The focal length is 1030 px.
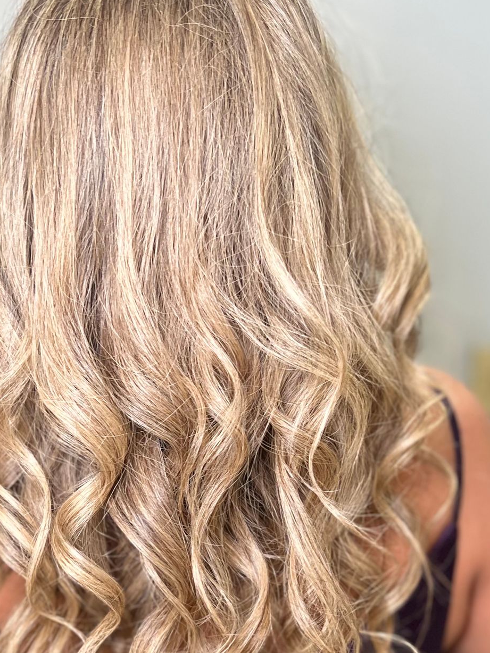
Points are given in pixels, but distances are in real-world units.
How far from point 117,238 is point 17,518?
0.23 meters

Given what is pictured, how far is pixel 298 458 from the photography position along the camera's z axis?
753 millimetres

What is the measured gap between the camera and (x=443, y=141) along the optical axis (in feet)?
4.69

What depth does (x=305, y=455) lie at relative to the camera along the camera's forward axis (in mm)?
754

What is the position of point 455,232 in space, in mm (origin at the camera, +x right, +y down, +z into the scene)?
(295, -130, 1469)

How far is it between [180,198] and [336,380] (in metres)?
0.17

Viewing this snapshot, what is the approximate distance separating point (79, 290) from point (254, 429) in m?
0.16

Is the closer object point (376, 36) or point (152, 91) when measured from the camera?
point (152, 91)

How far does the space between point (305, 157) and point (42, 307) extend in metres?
0.21

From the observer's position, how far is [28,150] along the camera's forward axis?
71cm

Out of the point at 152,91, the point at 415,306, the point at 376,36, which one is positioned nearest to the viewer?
the point at 152,91

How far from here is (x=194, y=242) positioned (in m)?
0.70

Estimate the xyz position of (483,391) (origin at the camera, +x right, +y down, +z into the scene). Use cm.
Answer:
(35, 10, 153)

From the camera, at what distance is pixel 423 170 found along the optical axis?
1.44 metres

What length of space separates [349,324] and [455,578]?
0.87 ft

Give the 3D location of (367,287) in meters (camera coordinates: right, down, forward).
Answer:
(0.10, -0.03, 0.83)

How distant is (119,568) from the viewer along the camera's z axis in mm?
789

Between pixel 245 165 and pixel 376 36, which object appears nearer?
pixel 245 165

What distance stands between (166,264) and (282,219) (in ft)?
0.29

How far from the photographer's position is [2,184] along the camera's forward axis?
0.73 m

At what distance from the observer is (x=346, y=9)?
1.37 meters

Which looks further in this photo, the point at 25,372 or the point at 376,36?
the point at 376,36

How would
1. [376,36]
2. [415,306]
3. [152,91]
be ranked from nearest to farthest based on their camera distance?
[152,91], [415,306], [376,36]
